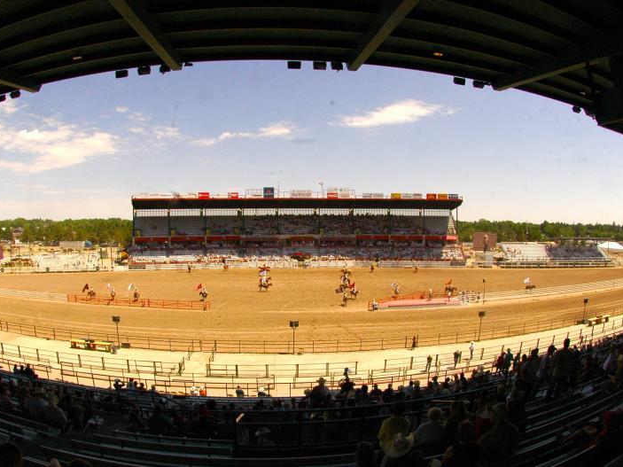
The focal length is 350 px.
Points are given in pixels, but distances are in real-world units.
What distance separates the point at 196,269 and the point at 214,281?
851cm

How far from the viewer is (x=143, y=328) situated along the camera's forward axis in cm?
1918

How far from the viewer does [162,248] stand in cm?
4663

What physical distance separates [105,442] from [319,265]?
129ft

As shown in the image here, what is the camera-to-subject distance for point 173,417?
6.13 m

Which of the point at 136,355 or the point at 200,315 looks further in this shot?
the point at 200,315

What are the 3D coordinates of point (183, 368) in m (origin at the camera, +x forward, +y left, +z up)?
(13.86, 5.18, -5.45)

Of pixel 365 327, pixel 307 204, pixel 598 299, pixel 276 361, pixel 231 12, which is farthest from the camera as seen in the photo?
pixel 307 204

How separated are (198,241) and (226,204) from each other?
663 cm

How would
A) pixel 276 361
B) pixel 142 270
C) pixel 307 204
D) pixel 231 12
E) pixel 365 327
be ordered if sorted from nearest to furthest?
pixel 231 12 < pixel 276 361 < pixel 365 327 < pixel 142 270 < pixel 307 204

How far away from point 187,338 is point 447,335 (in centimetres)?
1350

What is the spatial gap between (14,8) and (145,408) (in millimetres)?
7640

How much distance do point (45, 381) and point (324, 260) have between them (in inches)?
1462

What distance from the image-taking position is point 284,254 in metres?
47.7

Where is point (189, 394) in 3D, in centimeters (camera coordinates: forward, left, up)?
(1019, 365, -479)

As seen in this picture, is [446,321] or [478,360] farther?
[446,321]

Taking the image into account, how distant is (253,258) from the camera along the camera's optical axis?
44.9 meters

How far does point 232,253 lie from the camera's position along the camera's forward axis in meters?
46.6

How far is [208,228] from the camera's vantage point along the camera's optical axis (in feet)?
166

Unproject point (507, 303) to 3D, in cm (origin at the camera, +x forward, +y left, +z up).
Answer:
(2724, -1447, -524)

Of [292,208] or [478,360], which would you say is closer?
[478,360]

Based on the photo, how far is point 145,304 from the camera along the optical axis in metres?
24.7

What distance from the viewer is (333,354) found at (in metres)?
15.8
